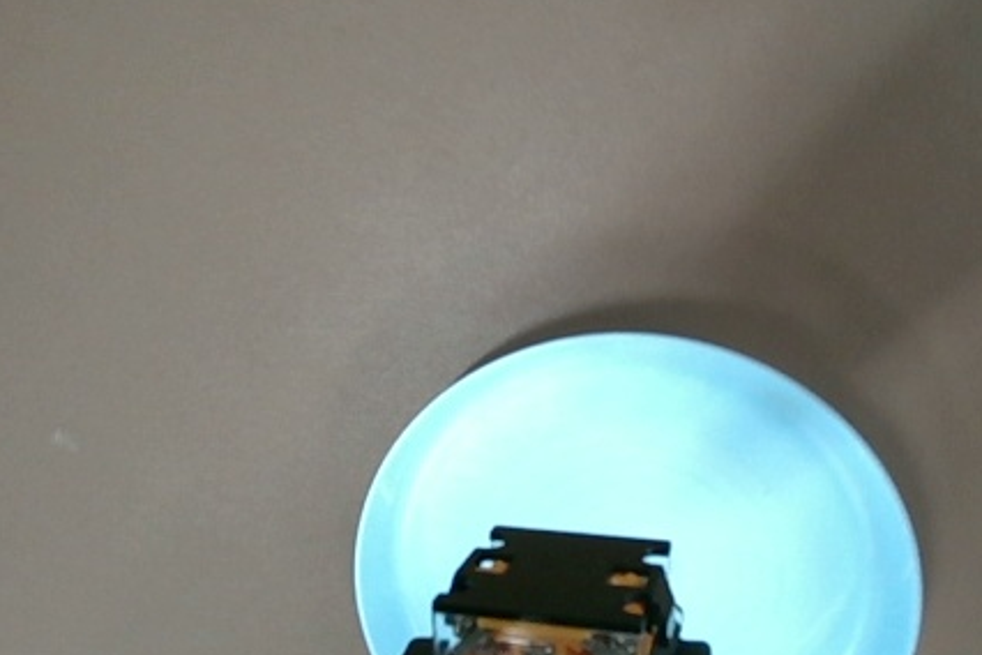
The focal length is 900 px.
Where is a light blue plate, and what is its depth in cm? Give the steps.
Position in the image: (646, 437)
Endpoints: (378, 470), (920, 594)
Span in pixels = √((920 - 378)² + (594 - 470)²) = 556 px
Real span ≈ 17.7 cm
Distance = focal length · real span / span in pixels = 900 · 17.7 / 556 = 28.7 cm
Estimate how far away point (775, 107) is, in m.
0.26
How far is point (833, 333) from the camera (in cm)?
27.8
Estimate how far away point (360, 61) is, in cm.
26.7
